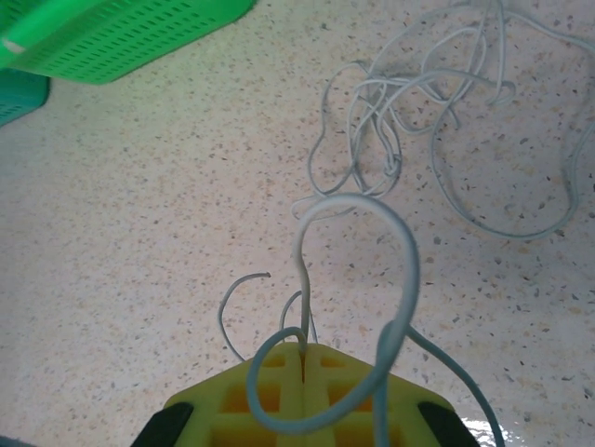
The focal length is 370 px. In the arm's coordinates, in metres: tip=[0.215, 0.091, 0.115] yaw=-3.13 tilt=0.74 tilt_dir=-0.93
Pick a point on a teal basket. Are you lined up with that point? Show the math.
Teal basket: at (23, 90)
Going straight down, the gripper lands at: (402, 315)
Offset right in the picture ~ -0.341 m
Offset up in the picture ~ 0.196 m
Picture right, in the arm's axes = (cos(yaw), sin(yaw)) = (cos(-3.13), sin(-3.13)) = (-1.000, -0.012)
Picture up, in the arm's axes = (-sin(yaw), cos(yaw)) = (0.012, -1.000)
Move = offset right * picture right + offset up * picture up = -0.341 * (-1.000, -0.012) + 0.196 * (0.012, -1.000) = (0.343, -0.192) m
New position = tip + move = (0.215, 0.091) + (0.343, -0.192) = (0.558, -0.101) m
Distance to move = sqrt(0.343**2 + (-0.192)**2) = 0.393 m
Lined up (within 0.02 m)? 0.393 >= 0.02, so no
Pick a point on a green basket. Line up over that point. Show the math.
Green basket: at (85, 41)
Going straight down, the gripper lands at: (402, 315)
Offset right in the picture ~ -0.176 m
Offset up in the picture ~ 0.169 m
Picture right, in the arm's axes = (cos(yaw), sin(yaw)) = (cos(-3.13), sin(-3.13)) = (-1.000, -0.012)
Picture up, in the arm's axes = (-sin(yaw), cos(yaw)) = (0.012, -1.000)
Move = offset right * picture right + offset up * picture up = -0.176 * (-1.000, -0.012) + 0.169 * (0.012, -1.000) = (0.178, -0.167) m
New position = tip + move = (0.215, 0.091) + (0.178, -0.167) = (0.393, -0.076) m
Distance to move = sqrt(0.178**2 + (-0.167)**2) = 0.244 m
Lined up before the move (within 0.02 m)? 0.244 >= 0.02, so no
